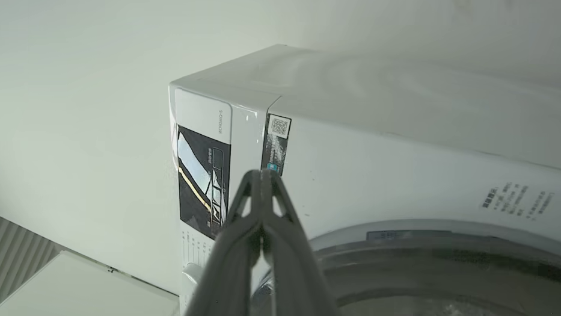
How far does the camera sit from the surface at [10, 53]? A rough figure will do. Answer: 118cm
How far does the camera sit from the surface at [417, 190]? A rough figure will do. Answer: 29cm
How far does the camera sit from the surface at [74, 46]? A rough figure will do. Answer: 108cm
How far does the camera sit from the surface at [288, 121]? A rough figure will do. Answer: 30cm
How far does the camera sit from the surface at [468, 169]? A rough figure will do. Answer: 27cm
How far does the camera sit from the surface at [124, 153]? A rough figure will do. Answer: 127cm
